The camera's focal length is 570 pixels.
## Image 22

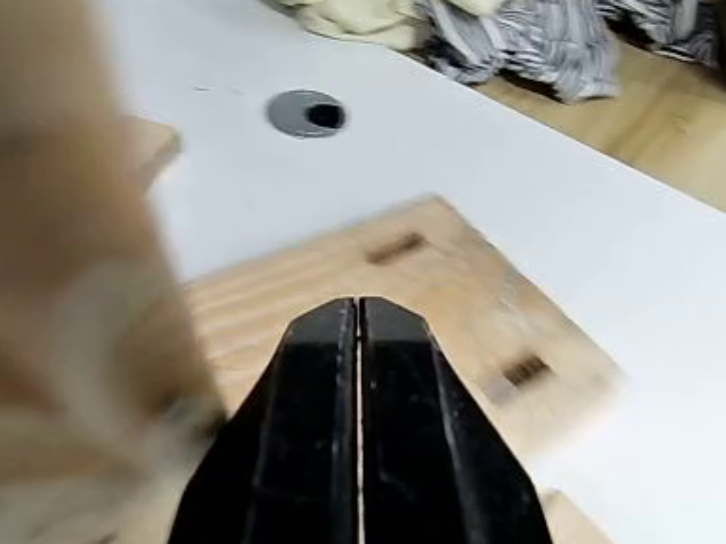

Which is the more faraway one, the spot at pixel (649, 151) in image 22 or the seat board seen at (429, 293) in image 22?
spot at pixel (649, 151) in image 22
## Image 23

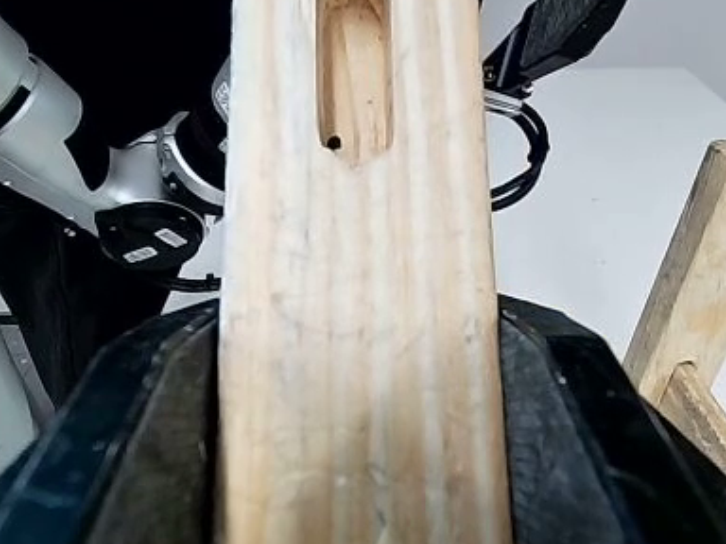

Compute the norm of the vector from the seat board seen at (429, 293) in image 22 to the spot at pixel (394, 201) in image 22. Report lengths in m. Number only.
0.083
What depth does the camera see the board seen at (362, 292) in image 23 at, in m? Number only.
0.081
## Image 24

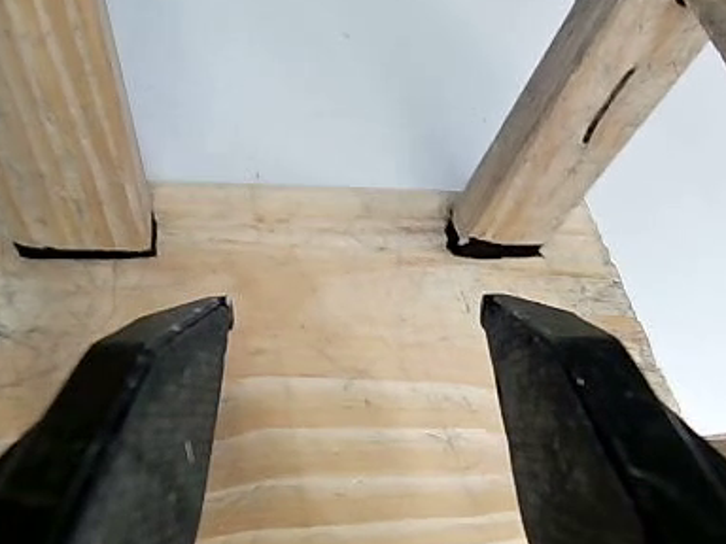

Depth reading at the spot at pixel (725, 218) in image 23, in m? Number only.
0.212
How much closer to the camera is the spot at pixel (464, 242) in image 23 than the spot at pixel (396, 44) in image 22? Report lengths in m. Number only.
0.413
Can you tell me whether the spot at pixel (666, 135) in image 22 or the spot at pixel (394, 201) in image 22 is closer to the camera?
spot at pixel (394, 201) in image 22
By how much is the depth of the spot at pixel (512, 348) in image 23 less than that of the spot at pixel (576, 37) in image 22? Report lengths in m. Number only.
0.452
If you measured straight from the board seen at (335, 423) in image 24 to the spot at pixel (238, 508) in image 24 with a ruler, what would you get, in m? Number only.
0.036
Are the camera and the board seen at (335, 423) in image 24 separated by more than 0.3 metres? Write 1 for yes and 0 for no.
0
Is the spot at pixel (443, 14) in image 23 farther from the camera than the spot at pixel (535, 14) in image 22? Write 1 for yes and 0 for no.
0
